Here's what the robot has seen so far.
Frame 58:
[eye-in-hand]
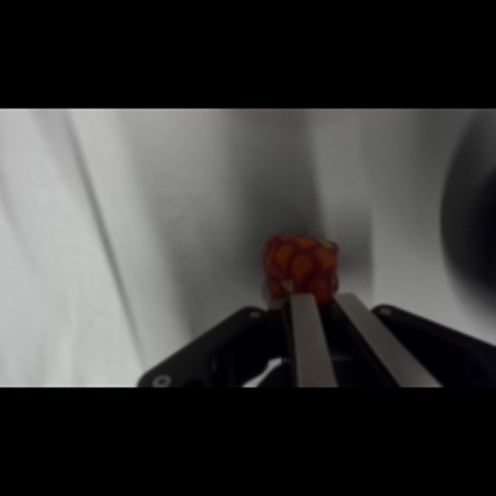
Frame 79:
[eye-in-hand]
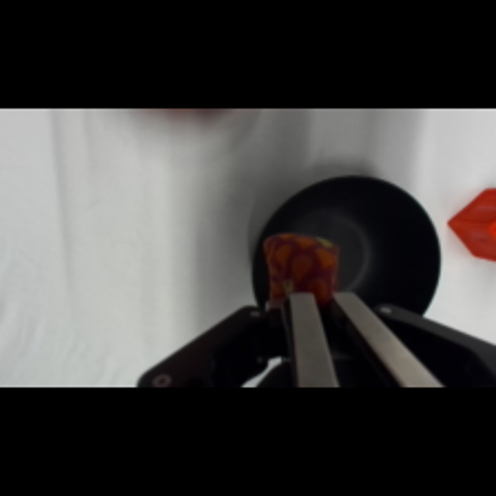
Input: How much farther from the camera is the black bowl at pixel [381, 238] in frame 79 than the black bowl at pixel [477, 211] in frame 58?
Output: 11.4 centimetres.
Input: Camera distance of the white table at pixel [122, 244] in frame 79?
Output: 29.4 centimetres.
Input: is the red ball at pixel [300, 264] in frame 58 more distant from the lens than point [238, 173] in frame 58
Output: Nope.
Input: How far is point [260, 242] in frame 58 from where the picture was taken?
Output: 17.8 centimetres.
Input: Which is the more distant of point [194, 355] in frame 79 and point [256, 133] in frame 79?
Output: Point [256, 133] in frame 79.
